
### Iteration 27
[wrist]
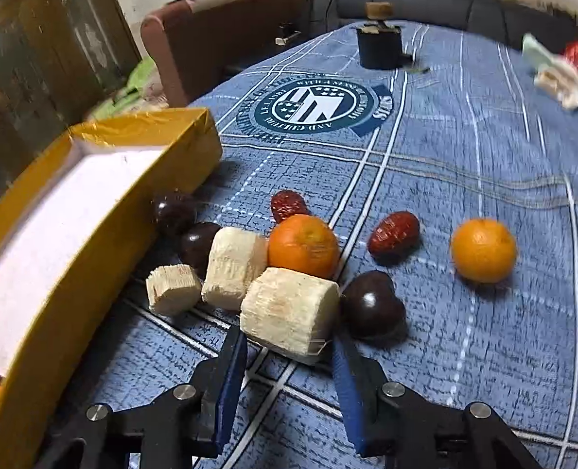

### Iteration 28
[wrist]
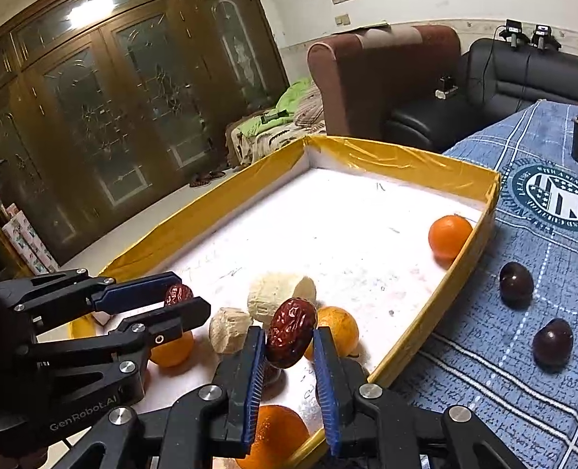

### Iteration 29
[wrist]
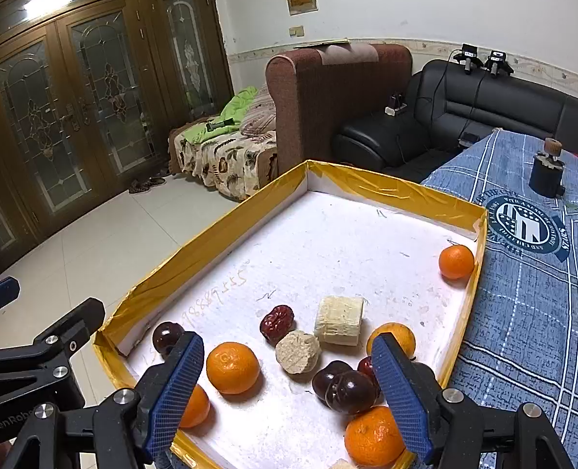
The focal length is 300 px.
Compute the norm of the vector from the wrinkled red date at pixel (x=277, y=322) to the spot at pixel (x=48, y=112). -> Best guess: 2884mm.
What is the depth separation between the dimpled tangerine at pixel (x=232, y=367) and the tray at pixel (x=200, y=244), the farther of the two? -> Just about 100mm.
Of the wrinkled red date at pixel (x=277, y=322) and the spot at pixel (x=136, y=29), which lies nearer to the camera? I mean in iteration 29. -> That would be the wrinkled red date at pixel (x=277, y=322).
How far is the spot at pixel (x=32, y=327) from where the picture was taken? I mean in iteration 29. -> Close to 1275mm.
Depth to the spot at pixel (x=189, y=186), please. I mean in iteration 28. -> The camera is 2783mm from the spot at pixel (x=189, y=186).
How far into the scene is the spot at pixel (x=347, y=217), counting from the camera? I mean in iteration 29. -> Approximately 340mm.
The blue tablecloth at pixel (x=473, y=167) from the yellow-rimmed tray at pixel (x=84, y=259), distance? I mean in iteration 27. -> About 249mm apart.
